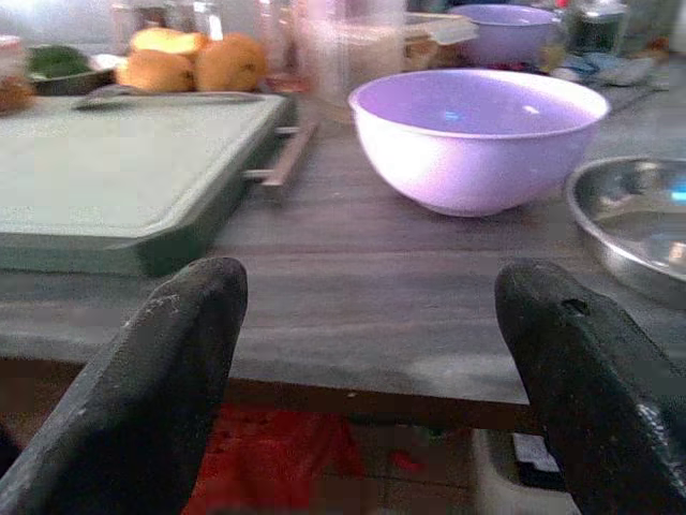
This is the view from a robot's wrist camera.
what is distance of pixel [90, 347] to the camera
About 18.8 centimeters
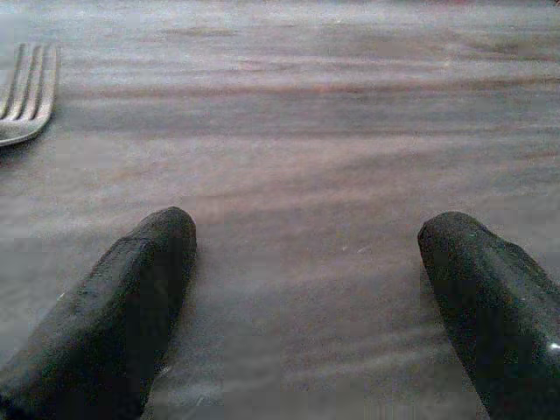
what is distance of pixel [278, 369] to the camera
About 8.5 centimeters
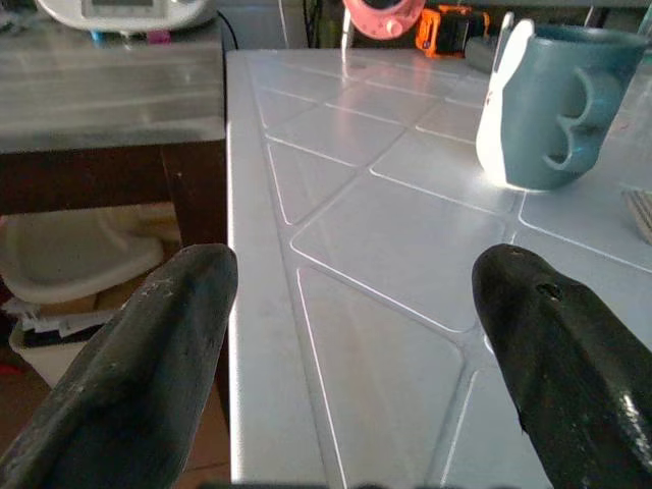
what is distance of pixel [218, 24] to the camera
About 76.7 centimeters
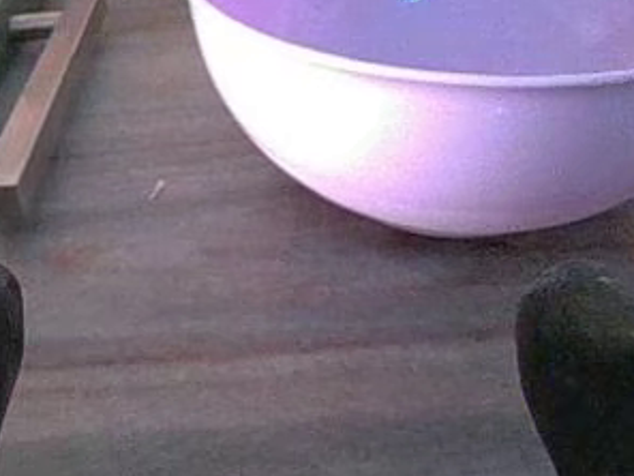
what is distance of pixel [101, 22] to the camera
About 32.8 centimeters
